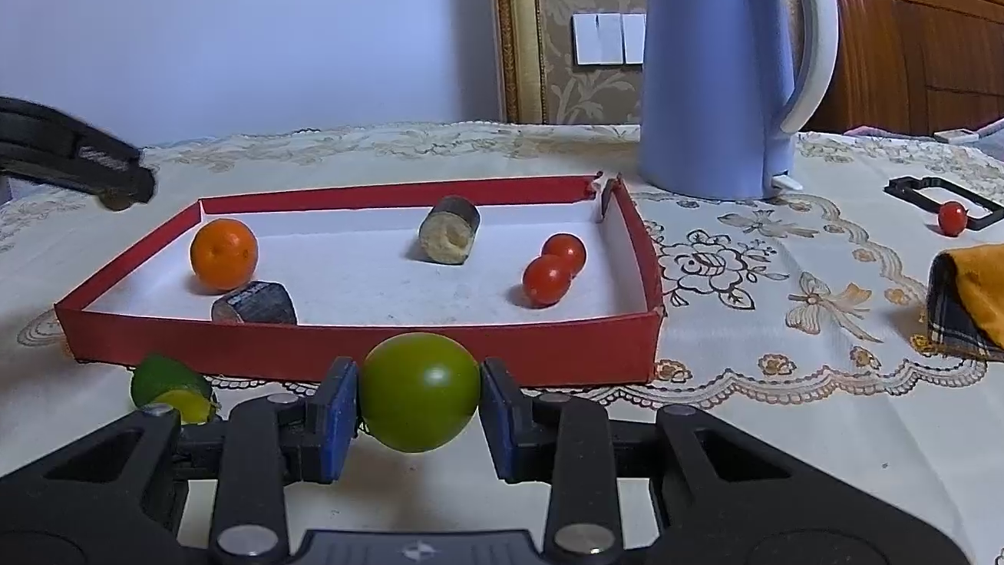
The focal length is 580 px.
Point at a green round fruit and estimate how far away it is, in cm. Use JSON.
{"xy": [421, 392], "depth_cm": 13.1}
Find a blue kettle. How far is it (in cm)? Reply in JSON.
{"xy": [724, 61], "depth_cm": 39.8}
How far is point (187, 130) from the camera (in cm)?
114.4
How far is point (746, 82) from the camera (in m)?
0.396
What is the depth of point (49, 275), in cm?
41.8
